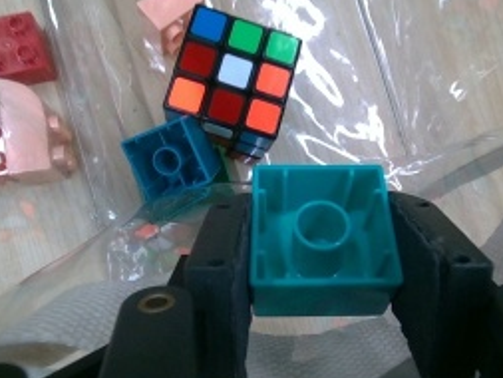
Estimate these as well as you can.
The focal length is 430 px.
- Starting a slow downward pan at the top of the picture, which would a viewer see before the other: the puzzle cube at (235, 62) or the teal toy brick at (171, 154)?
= the puzzle cube
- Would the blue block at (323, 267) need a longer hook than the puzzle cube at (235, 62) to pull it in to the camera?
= no
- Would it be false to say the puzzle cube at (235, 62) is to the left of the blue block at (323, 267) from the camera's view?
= no
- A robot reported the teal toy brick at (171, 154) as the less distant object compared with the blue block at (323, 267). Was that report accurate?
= no
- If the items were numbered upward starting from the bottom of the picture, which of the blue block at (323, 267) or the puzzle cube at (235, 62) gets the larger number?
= the puzzle cube
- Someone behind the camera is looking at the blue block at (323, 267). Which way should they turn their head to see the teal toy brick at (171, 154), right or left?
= left
